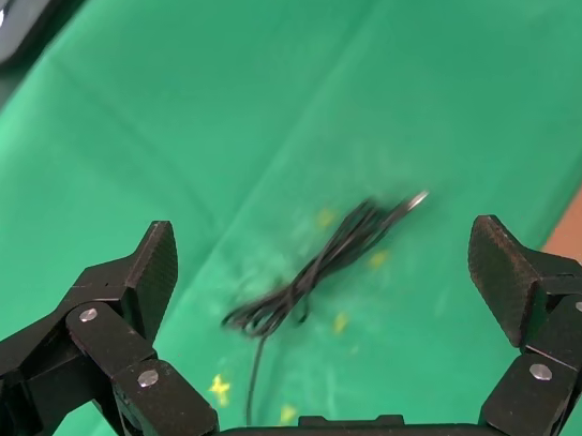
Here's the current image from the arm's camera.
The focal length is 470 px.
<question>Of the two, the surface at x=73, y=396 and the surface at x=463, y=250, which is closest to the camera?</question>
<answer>the surface at x=73, y=396</answer>
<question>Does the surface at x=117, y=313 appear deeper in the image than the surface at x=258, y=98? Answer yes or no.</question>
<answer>no</answer>
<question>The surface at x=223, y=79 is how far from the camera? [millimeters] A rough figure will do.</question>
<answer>329 mm</answer>
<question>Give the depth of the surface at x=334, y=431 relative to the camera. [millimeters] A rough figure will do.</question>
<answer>68 mm</answer>
